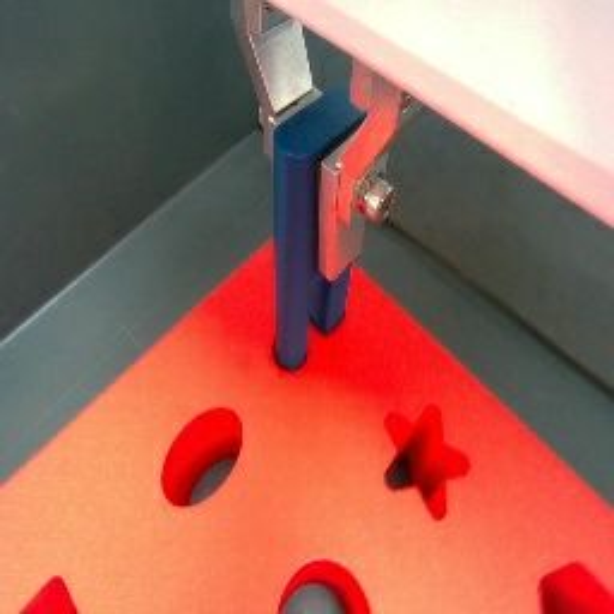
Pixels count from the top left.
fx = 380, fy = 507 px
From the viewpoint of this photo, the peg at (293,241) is 0.13 meters away.
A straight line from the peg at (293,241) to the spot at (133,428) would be 0.09 meters long.
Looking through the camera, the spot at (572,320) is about 0.24 meters away.
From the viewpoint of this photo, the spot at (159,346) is 0.18 meters away.
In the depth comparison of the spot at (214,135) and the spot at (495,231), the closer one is the spot at (495,231).
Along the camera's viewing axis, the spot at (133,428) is 0.16 meters out.
